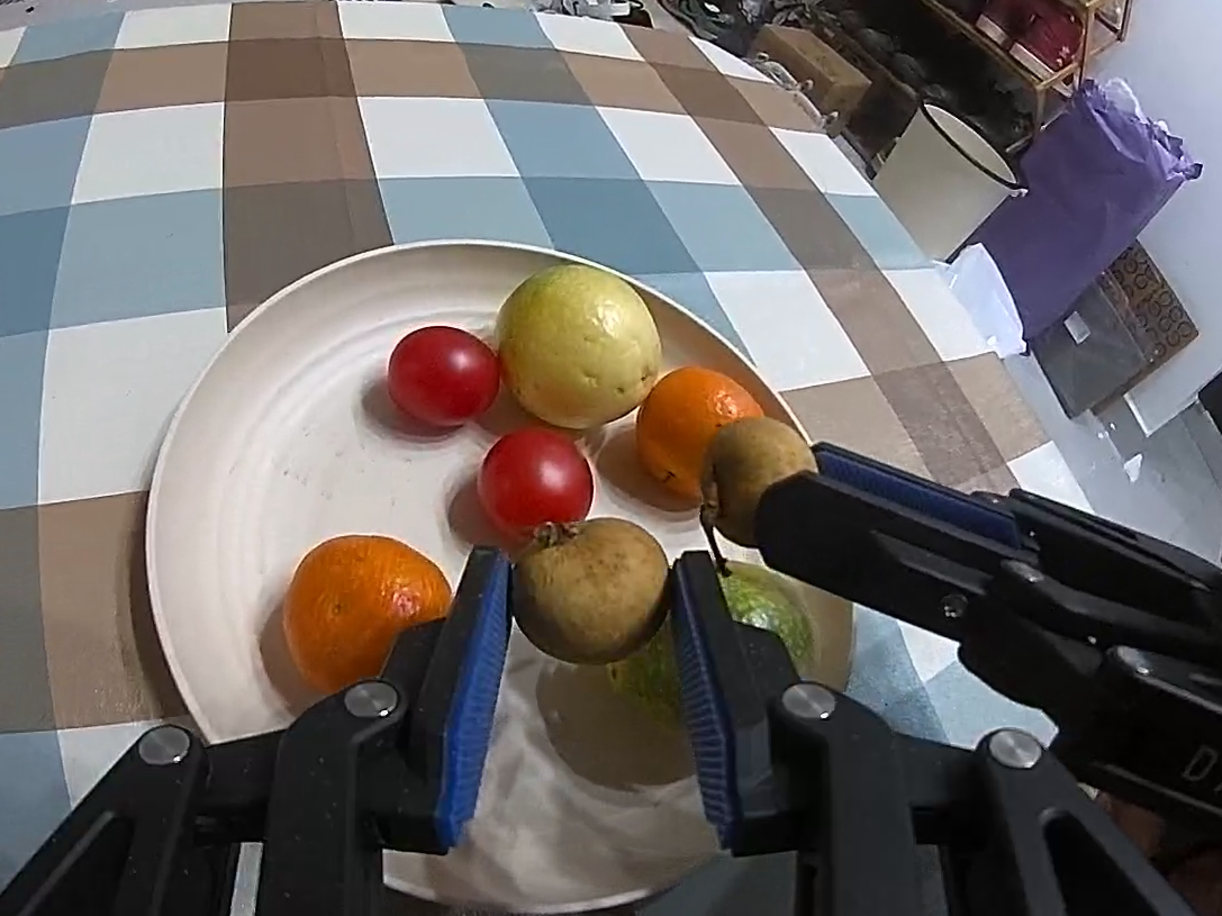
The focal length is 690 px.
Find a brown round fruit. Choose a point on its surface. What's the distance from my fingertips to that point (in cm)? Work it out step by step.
Where the fingertips would meet: pixel (589, 571), depth ≈ 13.1 cm
Brown round fruit: pixel (587, 596), depth ≈ 11.2 cm
Forward = object depth - fingertip depth = 11.2 - 13.1 = -1.9 cm
Right of the fingertips ≈ 0.0 cm
Down from the fingertips ≈ -0.1 cm
Total distance = sqrt(forward^2 + right^2 + down^2) = sqrt((-1.9)^2 + 0.0^2 + (-0.1)^2) = 1.9 cm
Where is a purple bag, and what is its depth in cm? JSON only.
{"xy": [1100, 170], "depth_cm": 95.6}
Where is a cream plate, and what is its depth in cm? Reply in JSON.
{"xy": [287, 449], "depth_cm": 17.9}
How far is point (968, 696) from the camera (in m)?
0.21
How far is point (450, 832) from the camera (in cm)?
6.7
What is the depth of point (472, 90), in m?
0.33
